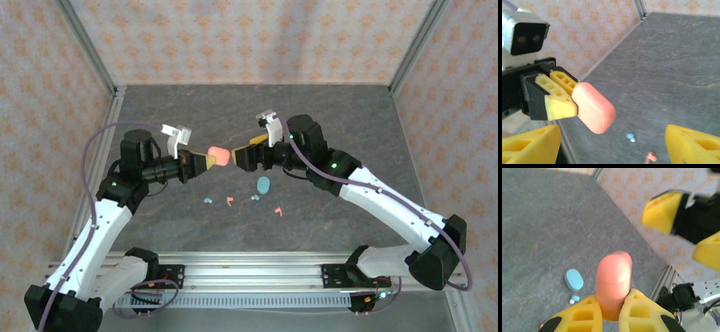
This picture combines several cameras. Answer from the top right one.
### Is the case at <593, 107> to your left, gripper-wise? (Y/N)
Y

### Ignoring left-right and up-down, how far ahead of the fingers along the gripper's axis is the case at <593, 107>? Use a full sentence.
The forward offset of the case at <593, 107> from the gripper's fingertips along the tool axis is 0.045 meters.

